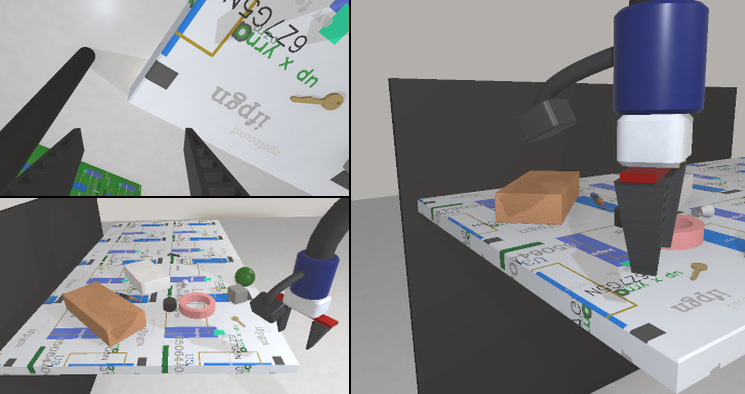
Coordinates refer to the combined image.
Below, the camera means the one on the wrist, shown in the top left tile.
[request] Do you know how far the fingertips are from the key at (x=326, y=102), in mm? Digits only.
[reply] 191
